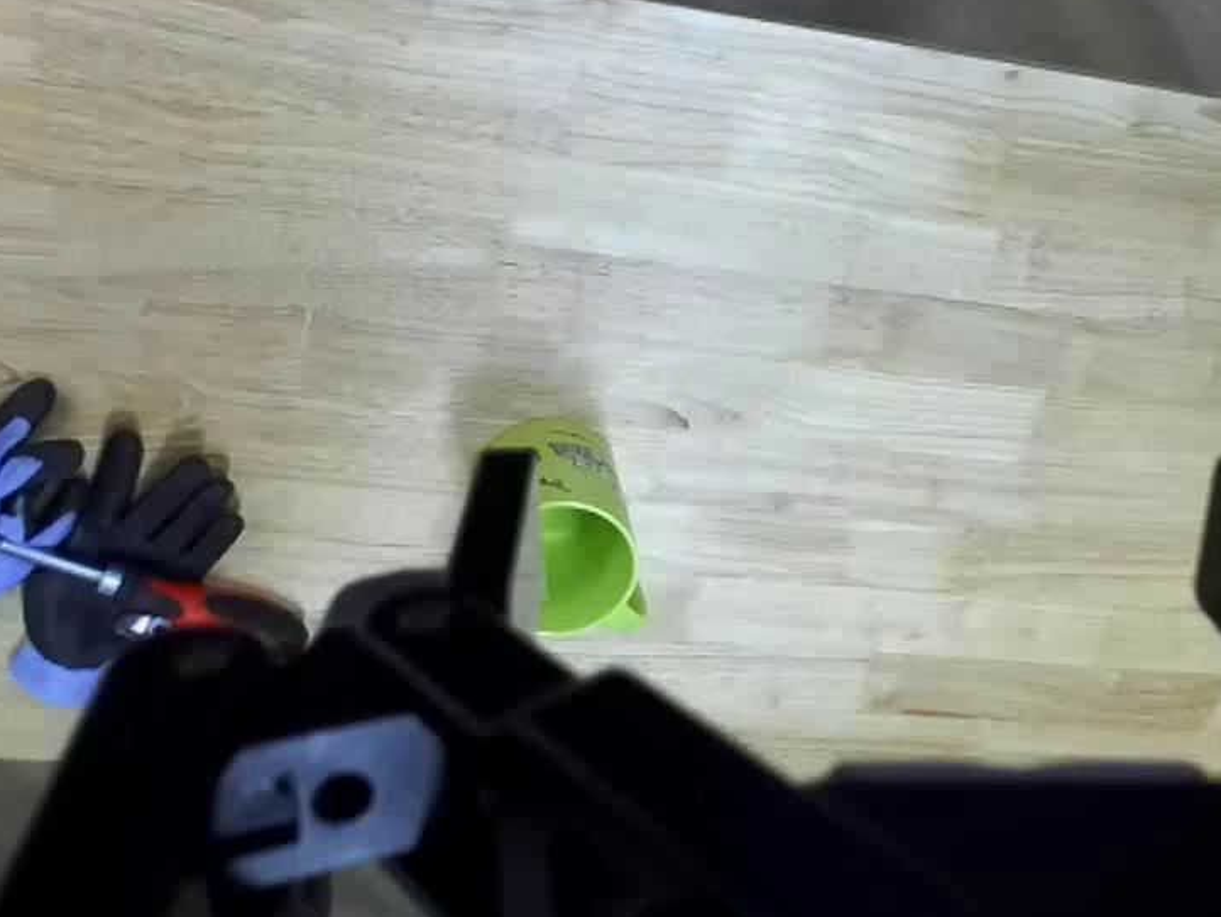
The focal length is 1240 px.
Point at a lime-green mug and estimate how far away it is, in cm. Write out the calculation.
Pixel: (591, 557)
Endpoints: (542, 420), (598, 627)
Size in the image = √((598 - 542)² + (627 - 420)²) = 214 px
Actual size ≈ 12.1 cm
Distance = focal length · actual size / size in the image = 1240 · 12.1 / 214 = 70.1 cm
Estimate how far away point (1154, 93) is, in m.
0.693
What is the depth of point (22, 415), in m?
0.662
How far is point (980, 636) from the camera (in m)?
0.840
